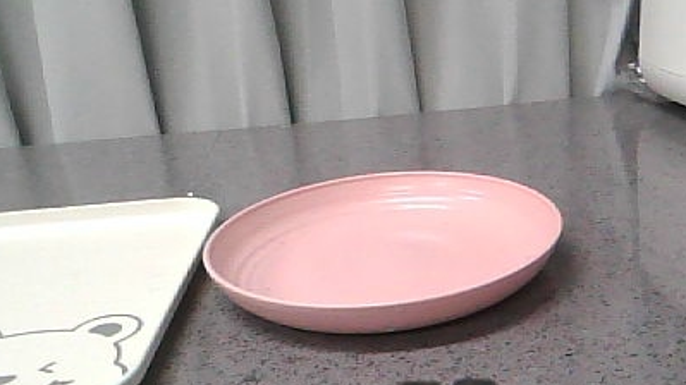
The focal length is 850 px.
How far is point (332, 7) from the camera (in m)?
0.83
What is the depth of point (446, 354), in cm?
39.7
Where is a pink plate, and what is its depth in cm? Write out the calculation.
Position in the image: (392, 250)
Edges: (208, 271), (558, 233)
Size in pixels = √((558 - 208)² + (271 - 233)²) = 352 px
True size ≈ 18.8 cm
Depth = focal length × true size / size in pixels = 850 × 18.8 / 352 = 45.4 cm
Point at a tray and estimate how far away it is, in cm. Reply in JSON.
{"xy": [38, 310], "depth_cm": 46.2}
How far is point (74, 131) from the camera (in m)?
0.84
